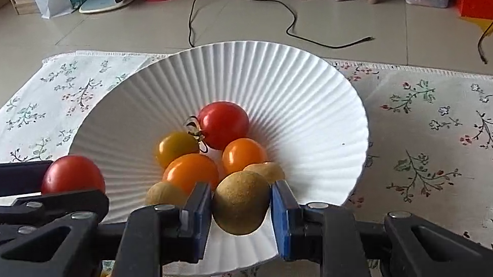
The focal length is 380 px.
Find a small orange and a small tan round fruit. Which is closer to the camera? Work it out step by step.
Small orange: pixel (241, 152), depth ≈ 23.5 cm
Small tan round fruit: pixel (241, 196), depth ≈ 12.8 cm
Compare the depths: 12.8 < 23.5
Answer: small tan round fruit
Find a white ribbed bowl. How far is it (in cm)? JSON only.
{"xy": [306, 111], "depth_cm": 26.5}
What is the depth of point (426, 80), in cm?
29.9
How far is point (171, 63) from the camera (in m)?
0.32
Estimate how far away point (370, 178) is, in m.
0.24
